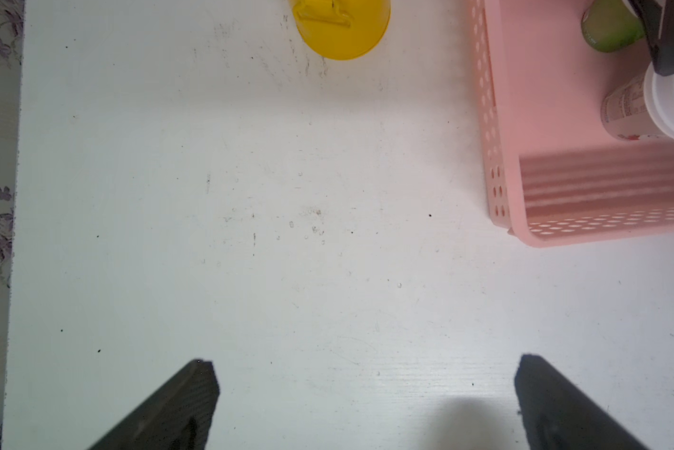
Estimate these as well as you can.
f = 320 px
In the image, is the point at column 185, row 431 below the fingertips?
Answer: yes
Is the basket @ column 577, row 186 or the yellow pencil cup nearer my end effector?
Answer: yellow pencil cup
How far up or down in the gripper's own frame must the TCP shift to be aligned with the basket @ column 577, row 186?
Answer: 41 mm down
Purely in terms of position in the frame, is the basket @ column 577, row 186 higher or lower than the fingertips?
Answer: higher
